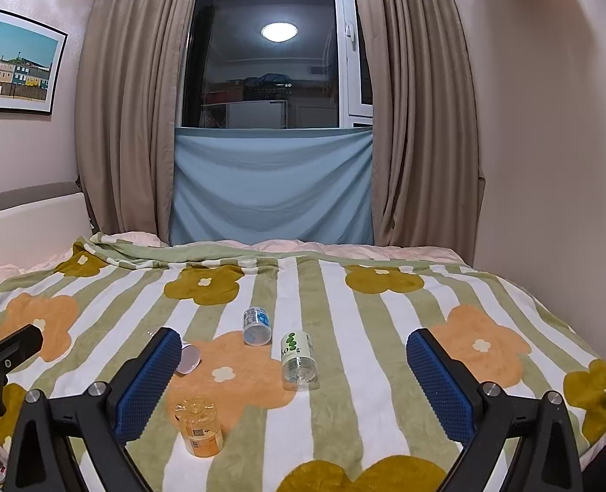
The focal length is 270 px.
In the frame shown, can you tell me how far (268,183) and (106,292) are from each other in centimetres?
89.0

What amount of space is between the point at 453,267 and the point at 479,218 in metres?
0.557

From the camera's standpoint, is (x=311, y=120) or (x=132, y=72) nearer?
(x=132, y=72)

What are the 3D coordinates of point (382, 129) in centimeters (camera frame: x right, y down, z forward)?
(36.5, -52.7, 110.1)

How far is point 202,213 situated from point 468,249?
4.499 feet

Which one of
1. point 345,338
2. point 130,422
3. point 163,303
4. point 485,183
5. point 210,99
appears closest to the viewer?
point 130,422

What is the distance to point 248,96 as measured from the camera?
1230mm

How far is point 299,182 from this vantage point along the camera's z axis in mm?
1308

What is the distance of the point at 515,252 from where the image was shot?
89.7 cm

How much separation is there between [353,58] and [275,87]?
0.442 meters

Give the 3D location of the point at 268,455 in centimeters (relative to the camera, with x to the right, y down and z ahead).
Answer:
(-4.4, 28.0, 27.8)

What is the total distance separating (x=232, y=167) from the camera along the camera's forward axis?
1.238 meters

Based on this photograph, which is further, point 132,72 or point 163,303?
point 132,72

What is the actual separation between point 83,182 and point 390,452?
1.511 m

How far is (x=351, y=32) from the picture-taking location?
1086mm

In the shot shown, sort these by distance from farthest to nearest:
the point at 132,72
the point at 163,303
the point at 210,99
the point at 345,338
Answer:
the point at 210,99 → the point at 132,72 → the point at 163,303 → the point at 345,338

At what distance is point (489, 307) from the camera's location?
0.588m

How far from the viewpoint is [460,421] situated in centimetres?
6.0

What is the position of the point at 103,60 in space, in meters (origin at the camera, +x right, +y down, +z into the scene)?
(-0.952, -0.921, 0.790)

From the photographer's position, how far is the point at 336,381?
1.418 feet

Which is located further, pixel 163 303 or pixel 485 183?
pixel 485 183

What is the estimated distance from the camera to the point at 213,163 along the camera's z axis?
47.89 inches

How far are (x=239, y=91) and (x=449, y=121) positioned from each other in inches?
42.83
